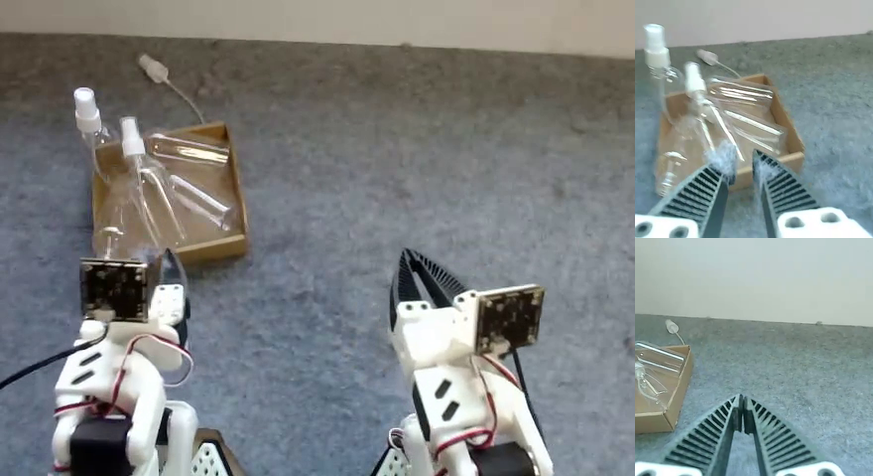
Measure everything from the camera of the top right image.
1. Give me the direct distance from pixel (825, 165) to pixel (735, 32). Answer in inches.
That's roughly 12.7 in.
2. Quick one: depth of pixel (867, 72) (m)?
It's roughly 0.367 m from the lens.
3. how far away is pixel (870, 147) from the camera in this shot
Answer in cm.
Estimated at 27.7 cm.
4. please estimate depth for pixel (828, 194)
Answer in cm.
I'd estimate 24.3 cm.
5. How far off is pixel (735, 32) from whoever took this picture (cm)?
Roughly 45.5 cm.
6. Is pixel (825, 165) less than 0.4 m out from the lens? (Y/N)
Y
